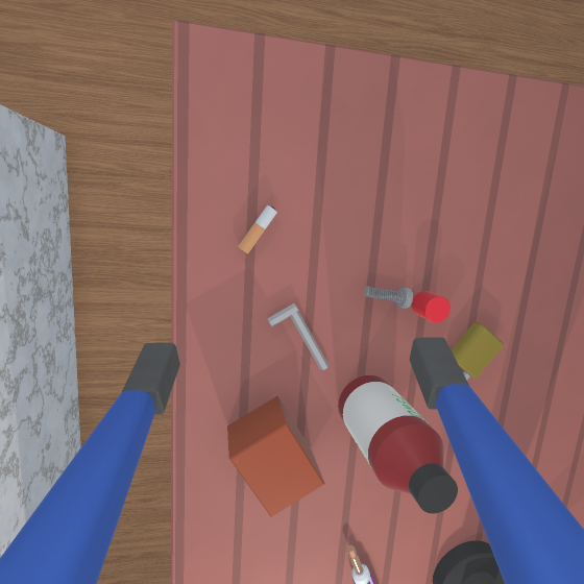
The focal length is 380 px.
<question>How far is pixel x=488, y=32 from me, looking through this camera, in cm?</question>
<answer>104.8 centimeters</answer>
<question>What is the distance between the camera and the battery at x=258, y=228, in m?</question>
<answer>0.318 meters</answer>
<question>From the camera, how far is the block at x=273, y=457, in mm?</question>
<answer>319 millimeters</answer>
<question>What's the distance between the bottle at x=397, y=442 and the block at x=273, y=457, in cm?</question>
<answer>10.4 centimeters</answer>
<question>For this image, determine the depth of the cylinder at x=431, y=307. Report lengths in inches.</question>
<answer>13.6 inches</answer>
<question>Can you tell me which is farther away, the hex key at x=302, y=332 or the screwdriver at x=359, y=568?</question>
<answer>the screwdriver</answer>
